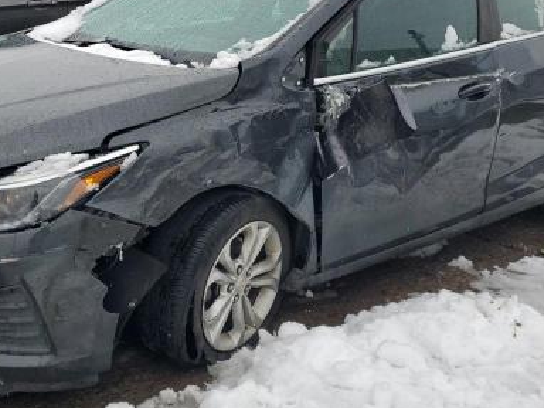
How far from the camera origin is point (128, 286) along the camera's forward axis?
95.3 inches

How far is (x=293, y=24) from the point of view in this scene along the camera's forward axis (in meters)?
2.88

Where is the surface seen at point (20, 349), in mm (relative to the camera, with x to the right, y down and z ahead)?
(-752, 435, 2271)

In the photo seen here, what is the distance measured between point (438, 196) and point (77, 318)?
1.77 metres

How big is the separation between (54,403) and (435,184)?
1.82 meters

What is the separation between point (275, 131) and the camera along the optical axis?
2.73 m

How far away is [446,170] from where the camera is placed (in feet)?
11.2

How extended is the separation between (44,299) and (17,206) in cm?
29

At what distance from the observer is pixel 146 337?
8.71 ft

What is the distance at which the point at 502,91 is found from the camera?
3595 mm

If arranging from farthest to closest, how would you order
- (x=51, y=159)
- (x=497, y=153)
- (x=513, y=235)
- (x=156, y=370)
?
(x=513, y=235) > (x=497, y=153) > (x=156, y=370) > (x=51, y=159)

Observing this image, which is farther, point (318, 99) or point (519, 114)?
point (519, 114)

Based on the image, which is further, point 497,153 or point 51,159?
point 497,153

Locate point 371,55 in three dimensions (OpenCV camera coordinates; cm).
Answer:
(40, -59, 306)

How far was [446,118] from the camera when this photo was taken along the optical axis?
131 inches

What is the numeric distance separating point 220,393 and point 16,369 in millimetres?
670

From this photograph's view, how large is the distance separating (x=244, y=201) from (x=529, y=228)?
2478 mm

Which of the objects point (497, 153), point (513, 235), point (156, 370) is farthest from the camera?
point (513, 235)

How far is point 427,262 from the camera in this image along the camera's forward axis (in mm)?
3925

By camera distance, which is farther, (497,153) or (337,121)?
(497,153)

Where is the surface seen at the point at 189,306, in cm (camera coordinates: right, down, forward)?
(-28, 34, 257)

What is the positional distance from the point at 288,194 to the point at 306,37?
59cm

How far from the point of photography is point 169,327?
2576 millimetres
